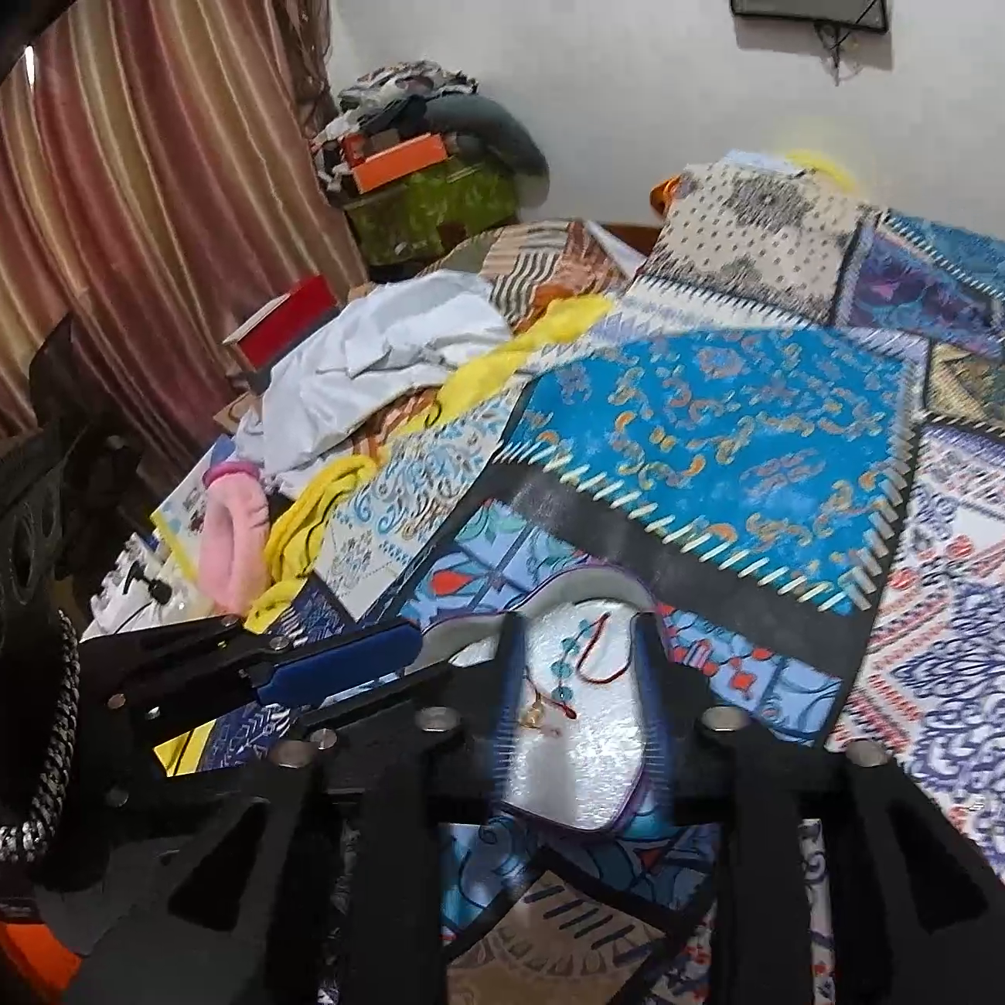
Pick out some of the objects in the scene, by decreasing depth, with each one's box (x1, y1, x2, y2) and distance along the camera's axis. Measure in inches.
orange box: [353, 134, 448, 194], 41.4 in
yellow cloth: [783, 149, 859, 194], 36.1 in
red box: [223, 274, 337, 370], 35.7 in
white cloth: [237, 271, 512, 476], 26.0 in
yellow cloth: [394, 294, 613, 435], 19.7 in
white cloth: [723, 148, 806, 176], 19.6 in
yellow cloth: [245, 455, 378, 632], 19.2 in
pink plush headband: [199, 462, 269, 615], 19.1 in

